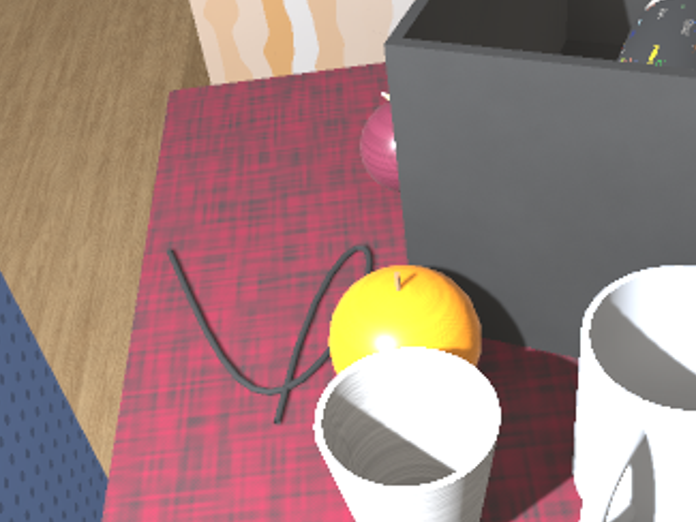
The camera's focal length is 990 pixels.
Input: The cup seen at x=412, y=443 — depth? Give it in cm. Format: JSON
Output: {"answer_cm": 44.9}
Input: If I'm looking through this camera, how far away is pixel x=78, y=313? Give it in cm. Format: JSON
Output: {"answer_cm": 195.9}
Input: I want to know how far pixel x=508, y=371 is from the camera. Give it in cm. Format: JSON
Output: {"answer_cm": 50.7}
Input: Give me the depth of pixel x=649, y=281. Give it in cm. Format: JSON
Output: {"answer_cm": 42.2}
Input: For this image, determine the depth of pixel x=410, y=324. Give it in cm. Format: JSON
Output: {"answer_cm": 45.1}
Input: 17 cm: is pixel x=617, y=508 farther than that from the camera? Format: JSON
Output: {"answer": true}
Input: Pixel x=283, y=469 and pixel x=540, y=39: which one is nearer to the camera? Format: JSON
Output: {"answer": "pixel x=283, y=469"}
